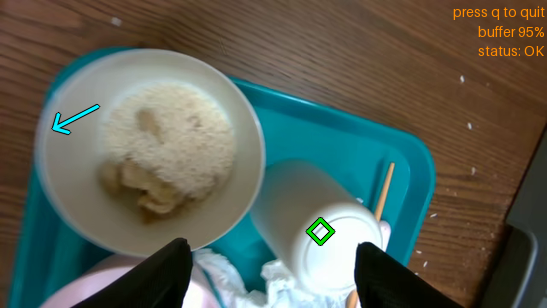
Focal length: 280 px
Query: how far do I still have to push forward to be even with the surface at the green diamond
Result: 4.5cm ahead.
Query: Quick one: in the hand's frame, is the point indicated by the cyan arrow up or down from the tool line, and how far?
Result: I'd say 2.2cm up.
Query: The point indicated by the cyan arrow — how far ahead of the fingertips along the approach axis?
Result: Around 6.3cm forward.
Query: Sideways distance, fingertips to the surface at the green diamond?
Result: Roughly 2.6cm right for the surface at the green diamond.
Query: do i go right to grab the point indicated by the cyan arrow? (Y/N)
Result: N
